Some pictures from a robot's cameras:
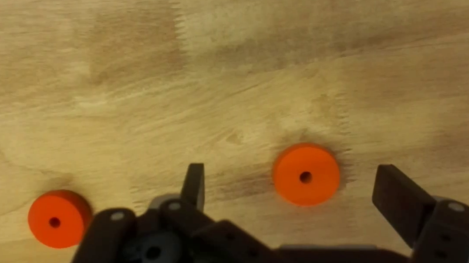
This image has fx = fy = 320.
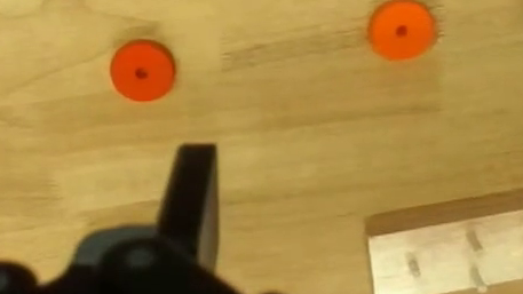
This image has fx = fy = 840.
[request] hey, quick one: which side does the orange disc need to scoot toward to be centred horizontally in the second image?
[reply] right
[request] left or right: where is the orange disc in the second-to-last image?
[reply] right
